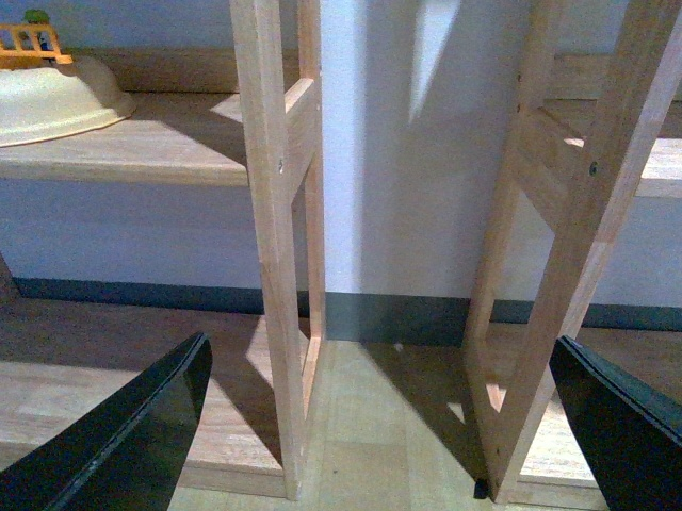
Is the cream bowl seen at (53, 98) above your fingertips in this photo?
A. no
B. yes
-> B
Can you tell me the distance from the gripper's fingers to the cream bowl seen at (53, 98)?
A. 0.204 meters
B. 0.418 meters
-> B
